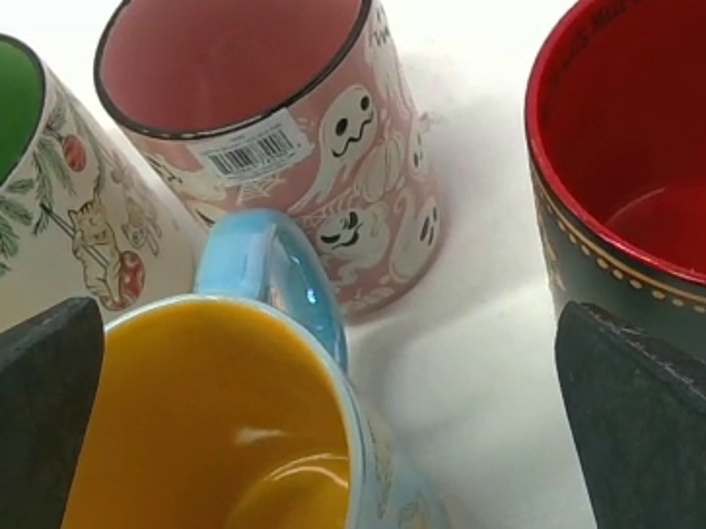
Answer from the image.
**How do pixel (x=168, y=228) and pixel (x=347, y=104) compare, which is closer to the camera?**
pixel (x=347, y=104)

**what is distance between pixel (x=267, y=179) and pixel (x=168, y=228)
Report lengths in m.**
roughly 0.106 meters

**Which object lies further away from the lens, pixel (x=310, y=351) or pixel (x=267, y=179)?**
pixel (x=267, y=179)

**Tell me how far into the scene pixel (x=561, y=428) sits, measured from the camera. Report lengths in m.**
roughly 0.247 meters

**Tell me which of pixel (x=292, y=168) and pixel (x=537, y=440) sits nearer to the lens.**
pixel (x=292, y=168)

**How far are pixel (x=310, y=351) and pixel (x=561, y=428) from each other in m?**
roughly 0.123 meters

